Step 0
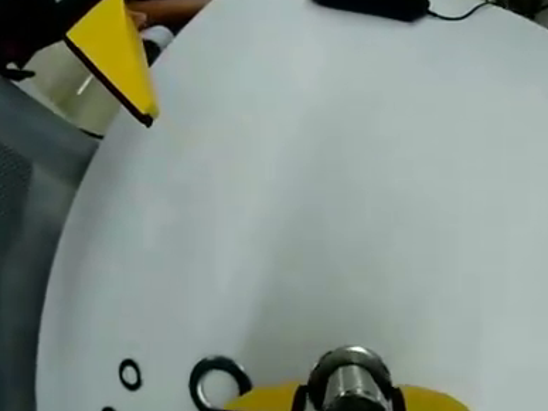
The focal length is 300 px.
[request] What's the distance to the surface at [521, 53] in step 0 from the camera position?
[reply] Somewhere near 17.9 cm.
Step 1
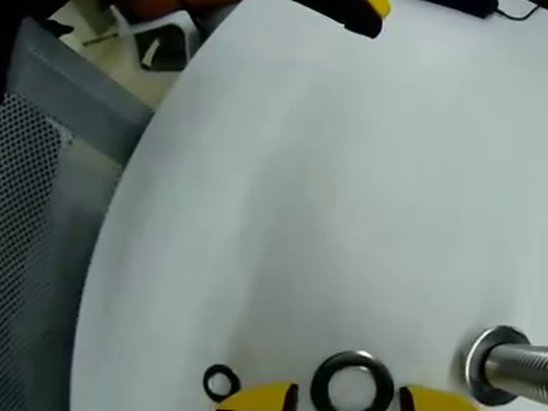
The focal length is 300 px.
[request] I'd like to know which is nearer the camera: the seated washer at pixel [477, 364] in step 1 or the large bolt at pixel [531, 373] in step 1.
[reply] That's the large bolt.
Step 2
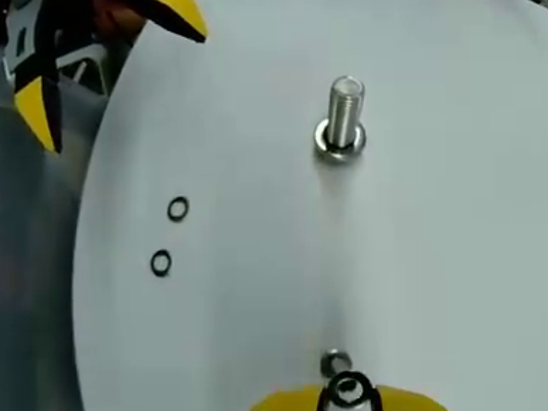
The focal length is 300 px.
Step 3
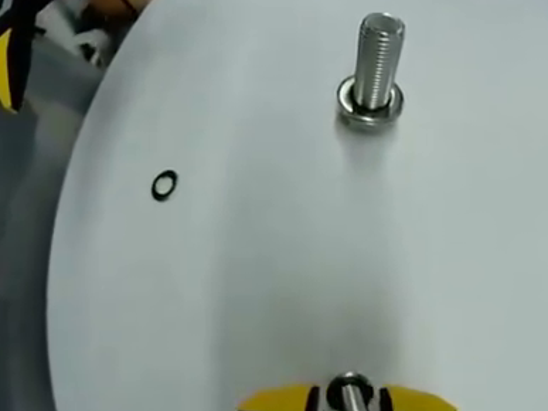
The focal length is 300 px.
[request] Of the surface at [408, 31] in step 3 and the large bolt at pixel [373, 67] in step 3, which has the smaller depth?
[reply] That would be the large bolt at pixel [373, 67] in step 3.
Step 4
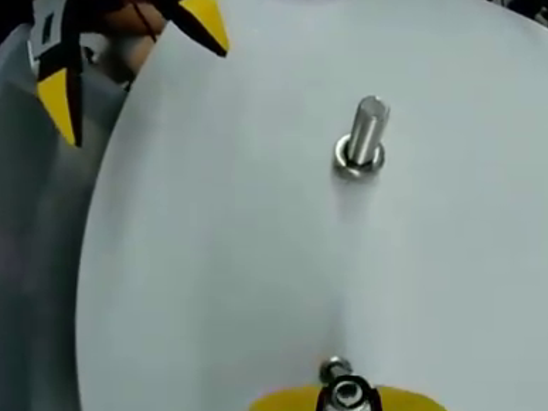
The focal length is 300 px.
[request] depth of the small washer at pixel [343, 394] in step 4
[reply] The depth is 10.6 cm.
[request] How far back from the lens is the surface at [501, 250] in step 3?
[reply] I'd estimate 12.1 cm.
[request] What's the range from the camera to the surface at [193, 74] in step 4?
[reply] 27.6 cm.
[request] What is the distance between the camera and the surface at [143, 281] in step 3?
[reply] 15.2 cm, roughly.
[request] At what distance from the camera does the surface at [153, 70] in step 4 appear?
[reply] That's 29.0 cm.
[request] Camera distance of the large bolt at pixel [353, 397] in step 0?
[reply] Roughly 6.4 cm from the viewpoint.
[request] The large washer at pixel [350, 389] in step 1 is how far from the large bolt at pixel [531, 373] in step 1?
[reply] 7.5 cm or so.
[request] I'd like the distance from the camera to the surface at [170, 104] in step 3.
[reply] I'd estimate 19.4 cm.
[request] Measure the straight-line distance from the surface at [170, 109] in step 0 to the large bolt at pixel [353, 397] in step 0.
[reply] Estimated: 21.5 cm.
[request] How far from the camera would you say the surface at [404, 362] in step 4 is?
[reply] 16.1 cm or so.
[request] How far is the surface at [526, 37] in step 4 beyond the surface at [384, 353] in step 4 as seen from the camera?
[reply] Close to 12.8 cm.
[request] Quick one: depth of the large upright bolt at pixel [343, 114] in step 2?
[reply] 16.5 cm from the camera.
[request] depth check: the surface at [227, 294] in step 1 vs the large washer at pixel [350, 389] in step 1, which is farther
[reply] I think the surface at [227, 294] in step 1.
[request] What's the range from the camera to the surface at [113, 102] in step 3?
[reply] I'd estimate 21.3 cm.
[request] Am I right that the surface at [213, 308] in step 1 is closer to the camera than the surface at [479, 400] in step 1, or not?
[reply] no
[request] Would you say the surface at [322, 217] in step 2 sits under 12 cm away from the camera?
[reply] no
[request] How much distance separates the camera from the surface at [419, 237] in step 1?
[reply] It's about 12.4 cm away.
